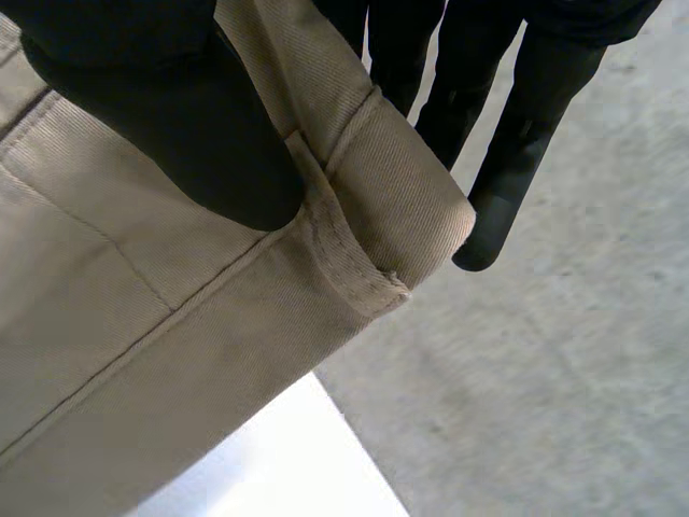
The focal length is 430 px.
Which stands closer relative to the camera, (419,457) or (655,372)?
(655,372)

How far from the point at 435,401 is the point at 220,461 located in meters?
0.310

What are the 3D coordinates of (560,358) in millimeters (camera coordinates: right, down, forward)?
(277, 130, 531)

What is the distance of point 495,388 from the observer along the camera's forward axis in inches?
22.02

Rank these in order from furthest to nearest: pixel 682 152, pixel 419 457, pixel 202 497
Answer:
pixel 419 457 > pixel 682 152 > pixel 202 497

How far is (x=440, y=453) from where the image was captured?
58.7 cm

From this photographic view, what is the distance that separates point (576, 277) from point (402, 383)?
0.271m

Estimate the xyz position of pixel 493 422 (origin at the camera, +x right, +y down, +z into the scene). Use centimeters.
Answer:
(20.3, 22.3, 56.1)

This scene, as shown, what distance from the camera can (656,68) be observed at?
1.619ft

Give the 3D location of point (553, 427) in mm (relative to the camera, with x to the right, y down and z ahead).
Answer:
(271, 219, 535)

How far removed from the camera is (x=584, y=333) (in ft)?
1.711

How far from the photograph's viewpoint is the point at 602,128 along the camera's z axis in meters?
0.513

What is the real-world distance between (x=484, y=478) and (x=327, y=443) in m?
0.218

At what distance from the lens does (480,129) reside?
56.4 cm

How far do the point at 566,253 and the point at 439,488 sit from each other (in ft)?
1.191

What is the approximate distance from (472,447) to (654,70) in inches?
20.48

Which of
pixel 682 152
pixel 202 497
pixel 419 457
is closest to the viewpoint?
pixel 202 497

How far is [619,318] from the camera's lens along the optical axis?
0.508 meters

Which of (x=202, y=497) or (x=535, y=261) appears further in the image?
(x=535, y=261)

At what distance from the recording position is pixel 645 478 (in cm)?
49.9

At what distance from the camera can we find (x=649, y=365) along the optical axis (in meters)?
0.497

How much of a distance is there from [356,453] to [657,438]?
370mm

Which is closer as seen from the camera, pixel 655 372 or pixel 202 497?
pixel 202 497
